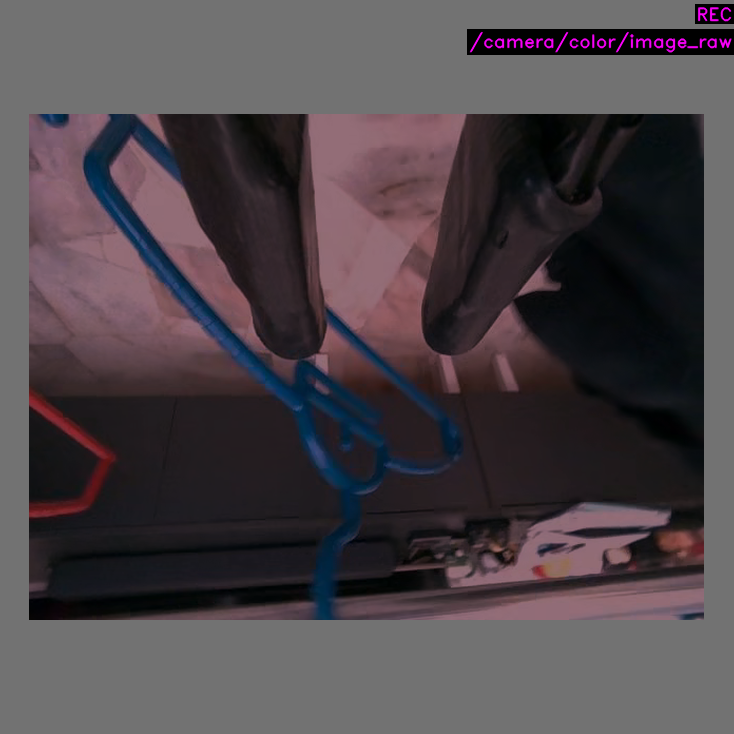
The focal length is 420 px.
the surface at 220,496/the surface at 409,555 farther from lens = The surface at 409,555
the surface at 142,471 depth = 0.92 m
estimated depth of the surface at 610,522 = 1.05 m
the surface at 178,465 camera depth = 0.93 m
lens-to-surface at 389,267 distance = 1.09 m
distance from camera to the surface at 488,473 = 0.99 m
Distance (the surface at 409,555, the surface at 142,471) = 0.67 m
